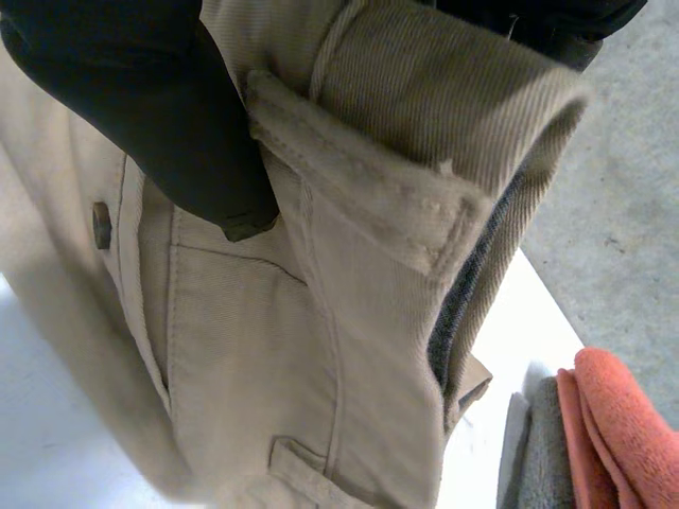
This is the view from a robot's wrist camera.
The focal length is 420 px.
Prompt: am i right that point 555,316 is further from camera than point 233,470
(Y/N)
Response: Y.

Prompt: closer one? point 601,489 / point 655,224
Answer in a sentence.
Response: Measured from the camera, the closer of point 601,489 and point 655,224 is point 601,489.

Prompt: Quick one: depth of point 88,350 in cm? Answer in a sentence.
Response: The camera's distance to point 88,350 comes out to 15.5 cm.

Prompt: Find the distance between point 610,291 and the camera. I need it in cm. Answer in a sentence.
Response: From the viewpoint of this photo, point 610,291 is 57.8 cm away.

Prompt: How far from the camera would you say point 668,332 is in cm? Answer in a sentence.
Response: In this image, the depth of point 668,332 is roughly 55.2 cm.

